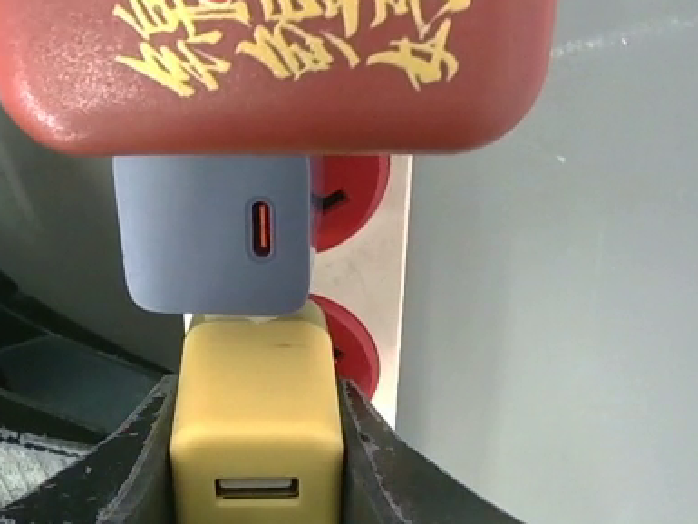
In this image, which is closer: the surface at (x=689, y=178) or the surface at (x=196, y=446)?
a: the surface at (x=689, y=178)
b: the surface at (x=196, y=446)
b
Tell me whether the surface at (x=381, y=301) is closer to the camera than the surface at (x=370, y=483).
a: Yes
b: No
b
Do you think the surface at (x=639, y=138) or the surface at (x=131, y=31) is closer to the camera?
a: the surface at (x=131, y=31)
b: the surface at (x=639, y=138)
a
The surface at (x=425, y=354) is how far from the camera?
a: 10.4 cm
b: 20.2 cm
b
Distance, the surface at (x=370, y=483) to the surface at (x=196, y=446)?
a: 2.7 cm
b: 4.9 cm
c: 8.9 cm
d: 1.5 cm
a
